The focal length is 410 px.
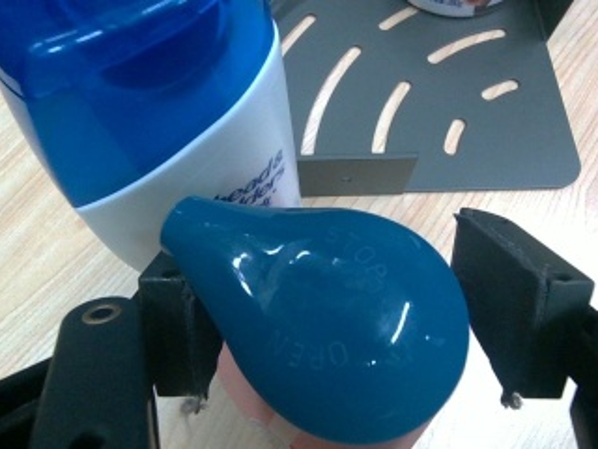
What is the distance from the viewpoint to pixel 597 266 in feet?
0.660

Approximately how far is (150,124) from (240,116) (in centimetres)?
1.7

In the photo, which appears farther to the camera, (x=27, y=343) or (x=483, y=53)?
(x=483, y=53)

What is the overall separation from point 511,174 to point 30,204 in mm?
271

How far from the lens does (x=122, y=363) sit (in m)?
0.059

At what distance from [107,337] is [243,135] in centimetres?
4.5

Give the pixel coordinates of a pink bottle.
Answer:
(238,397)

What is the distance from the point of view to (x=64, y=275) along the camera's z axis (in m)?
0.216

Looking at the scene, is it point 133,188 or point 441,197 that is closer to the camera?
point 133,188

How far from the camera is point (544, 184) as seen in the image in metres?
0.218

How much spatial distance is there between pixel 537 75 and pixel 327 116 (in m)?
0.130

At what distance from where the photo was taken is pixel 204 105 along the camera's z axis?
0.239ft

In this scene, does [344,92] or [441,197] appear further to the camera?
[344,92]

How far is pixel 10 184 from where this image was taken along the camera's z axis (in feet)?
0.778

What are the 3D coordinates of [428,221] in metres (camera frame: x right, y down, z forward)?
(0.070, -0.002, 0.215)

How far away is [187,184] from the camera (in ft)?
0.236

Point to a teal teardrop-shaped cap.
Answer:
(333, 324)

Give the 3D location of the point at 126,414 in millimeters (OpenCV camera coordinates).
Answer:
(-22, 24, 51)

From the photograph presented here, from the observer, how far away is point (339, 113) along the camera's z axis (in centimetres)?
24.2
